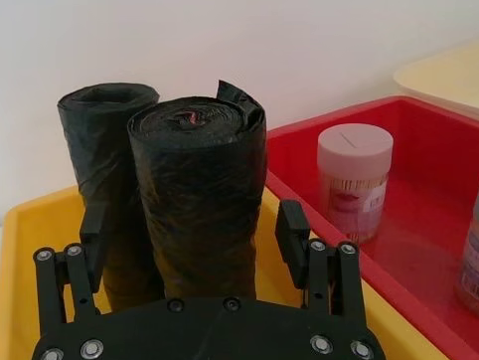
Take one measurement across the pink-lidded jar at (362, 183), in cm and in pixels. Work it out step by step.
Real size ≈ 4.6 cm
Edges: (320, 179), (385, 186)
Size in the image = √((385 - 320)² + (186 - 179)²) = 65 px
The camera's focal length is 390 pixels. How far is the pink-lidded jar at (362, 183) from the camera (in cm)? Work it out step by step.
Distance from the camera = focal length × real size / size in the image = 390 × 4.6 / 65 = 27.6 cm
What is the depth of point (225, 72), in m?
0.385
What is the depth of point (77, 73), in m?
0.333
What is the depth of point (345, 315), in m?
0.131
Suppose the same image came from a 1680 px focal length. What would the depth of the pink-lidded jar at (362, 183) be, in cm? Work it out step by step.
Distance from the camera = focal length × real size / size in the image = 1680 × 4.6 / 65 = 118.9 cm
